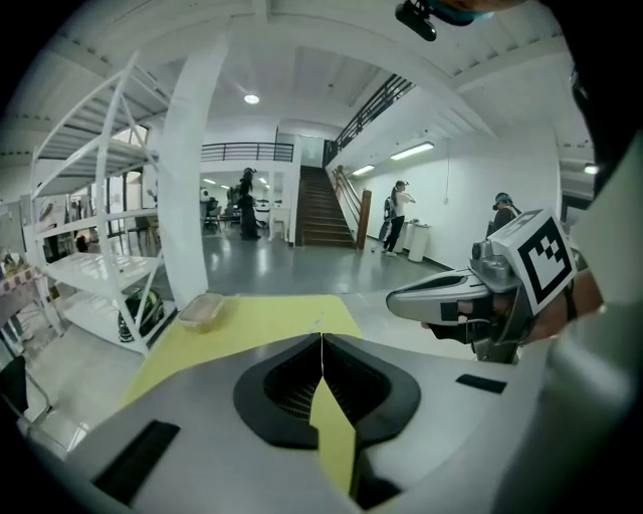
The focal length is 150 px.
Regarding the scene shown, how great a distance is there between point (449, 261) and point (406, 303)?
10.545 feet

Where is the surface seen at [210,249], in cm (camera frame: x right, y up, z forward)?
(-199.2, 15.8, 243.1)

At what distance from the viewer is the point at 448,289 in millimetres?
125

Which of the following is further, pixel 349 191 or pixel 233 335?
pixel 349 191

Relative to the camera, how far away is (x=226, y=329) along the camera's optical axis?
40.8 centimetres

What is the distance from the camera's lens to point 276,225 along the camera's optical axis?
363.6 centimetres

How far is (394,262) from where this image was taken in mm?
2632

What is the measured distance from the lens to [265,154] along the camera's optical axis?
18.151ft

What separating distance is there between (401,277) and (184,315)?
228.4cm

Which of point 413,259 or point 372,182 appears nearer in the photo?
point 413,259

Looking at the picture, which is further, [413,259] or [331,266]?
[413,259]

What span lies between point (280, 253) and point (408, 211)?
302.5 cm

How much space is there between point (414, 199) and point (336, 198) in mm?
2336

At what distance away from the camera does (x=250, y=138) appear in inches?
202.49

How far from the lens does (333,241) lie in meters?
3.39

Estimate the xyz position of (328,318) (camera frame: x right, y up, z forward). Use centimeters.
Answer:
(3.0, -22.0, 52.9)

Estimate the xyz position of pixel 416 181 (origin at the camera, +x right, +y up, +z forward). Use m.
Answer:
(2.229, 1.781, 2.955)

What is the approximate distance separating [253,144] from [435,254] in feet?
24.22

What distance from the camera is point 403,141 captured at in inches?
101.57

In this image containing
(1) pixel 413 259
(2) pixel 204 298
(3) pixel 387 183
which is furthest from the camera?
(3) pixel 387 183

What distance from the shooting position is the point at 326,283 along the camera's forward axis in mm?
1700

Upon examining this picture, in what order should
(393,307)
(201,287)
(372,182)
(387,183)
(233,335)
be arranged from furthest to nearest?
(372,182)
(387,183)
(201,287)
(233,335)
(393,307)

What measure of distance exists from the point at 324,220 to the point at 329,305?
3.38 meters
